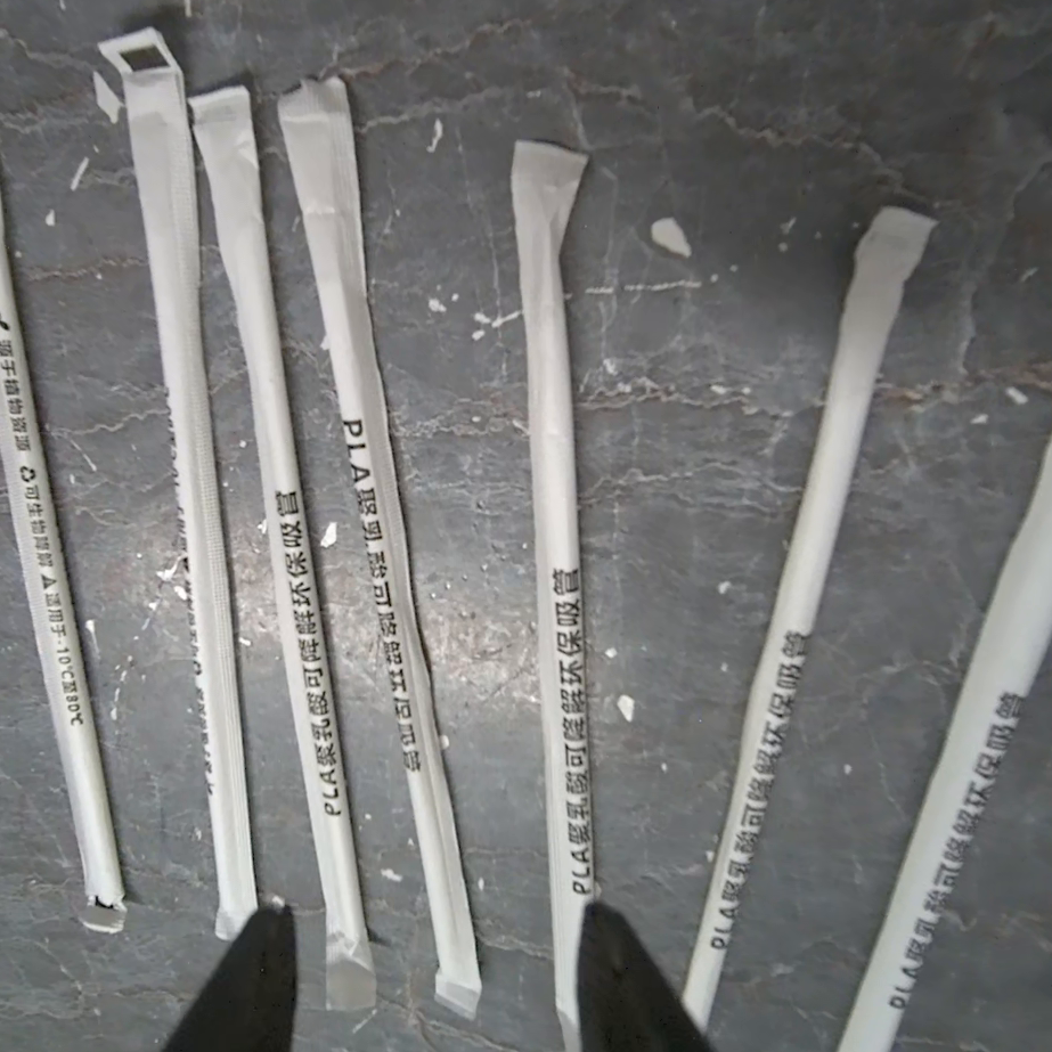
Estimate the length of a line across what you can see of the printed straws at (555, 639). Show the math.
True span ≈ 22.5 cm
Edges: (548, 143), (561, 1024)
Span in pixels = sqrt((561 - 548)^2 + (1024 - 143)^2) = 881 px
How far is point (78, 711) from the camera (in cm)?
22.3
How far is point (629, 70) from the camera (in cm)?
14.9
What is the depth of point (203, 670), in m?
0.207
